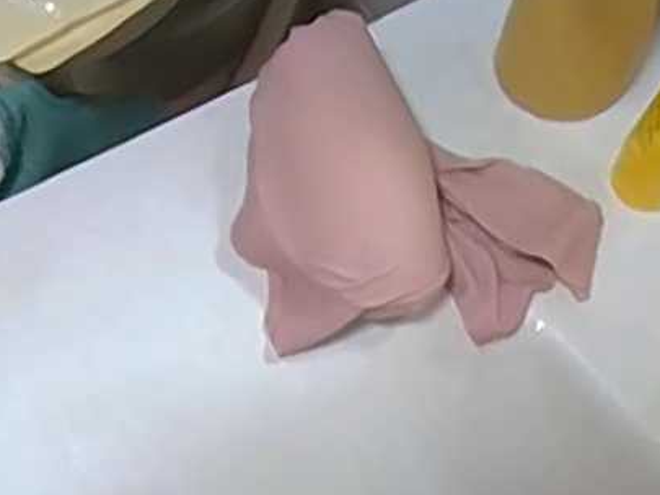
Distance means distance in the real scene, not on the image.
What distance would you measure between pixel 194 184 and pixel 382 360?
138mm

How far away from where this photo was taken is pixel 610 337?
0.491 m

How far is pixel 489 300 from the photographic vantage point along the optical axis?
48.9 centimetres

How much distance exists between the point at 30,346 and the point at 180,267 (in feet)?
0.275

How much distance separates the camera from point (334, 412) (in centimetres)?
48.6

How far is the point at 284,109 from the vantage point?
0.492 metres

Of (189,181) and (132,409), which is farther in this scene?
(189,181)

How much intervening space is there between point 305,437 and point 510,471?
0.327 feet

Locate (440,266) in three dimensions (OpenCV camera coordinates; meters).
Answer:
(0.052, 0.010, 0.479)

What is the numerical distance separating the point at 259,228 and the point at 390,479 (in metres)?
0.137

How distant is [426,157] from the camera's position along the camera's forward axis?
19.67 inches

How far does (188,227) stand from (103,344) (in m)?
0.078

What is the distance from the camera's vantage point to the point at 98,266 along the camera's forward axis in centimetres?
50.6

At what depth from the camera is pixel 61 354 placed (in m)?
0.478

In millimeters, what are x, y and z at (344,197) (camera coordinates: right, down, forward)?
(6, -23, 473)

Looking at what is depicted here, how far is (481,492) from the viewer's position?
47.7 centimetres

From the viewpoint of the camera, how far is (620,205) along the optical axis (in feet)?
1.703

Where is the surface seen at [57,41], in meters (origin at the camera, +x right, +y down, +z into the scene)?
(-0.143, -0.107, 0.524)

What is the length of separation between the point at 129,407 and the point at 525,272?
0.670 ft
